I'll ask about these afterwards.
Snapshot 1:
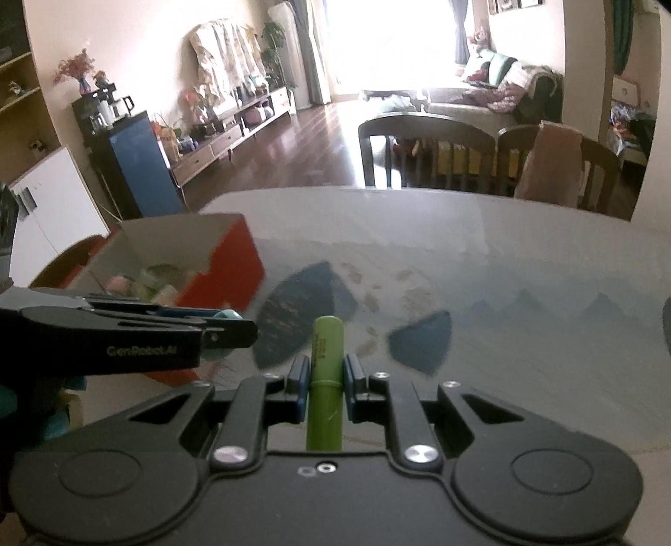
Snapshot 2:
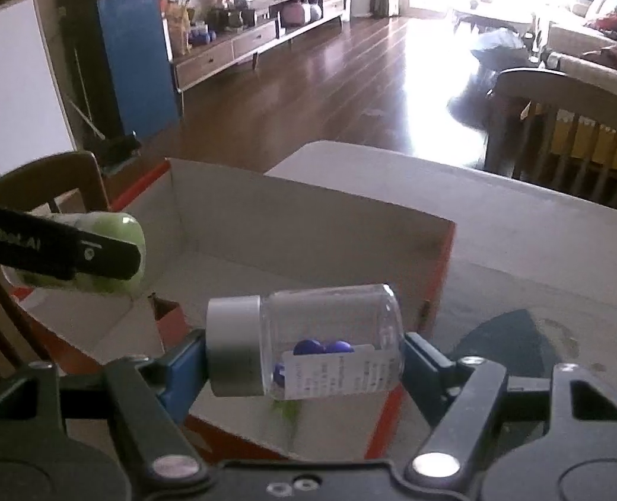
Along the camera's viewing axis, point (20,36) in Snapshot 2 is 55.2 in out.
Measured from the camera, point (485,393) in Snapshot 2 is 3.2 in away.
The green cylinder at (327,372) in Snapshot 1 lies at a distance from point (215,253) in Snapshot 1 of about 10.7 in.
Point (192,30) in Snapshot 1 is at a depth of 98.1 in.
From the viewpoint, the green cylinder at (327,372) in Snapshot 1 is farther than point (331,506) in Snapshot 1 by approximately 3.4 in.
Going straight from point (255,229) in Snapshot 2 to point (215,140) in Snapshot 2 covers 79.7 in.
